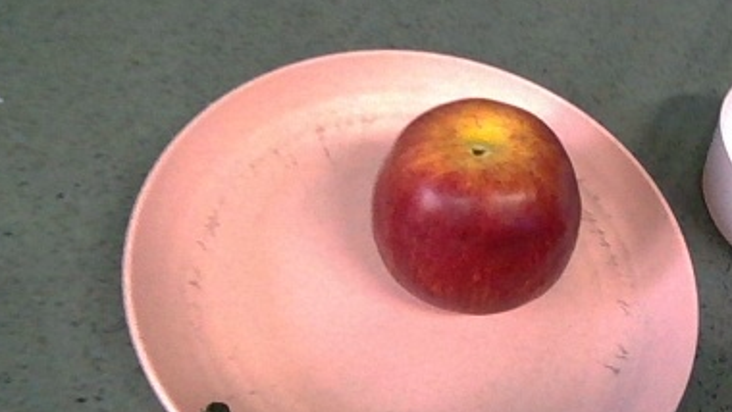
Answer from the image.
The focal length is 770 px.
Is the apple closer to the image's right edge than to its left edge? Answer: Yes
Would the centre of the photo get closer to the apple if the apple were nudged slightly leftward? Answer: Yes
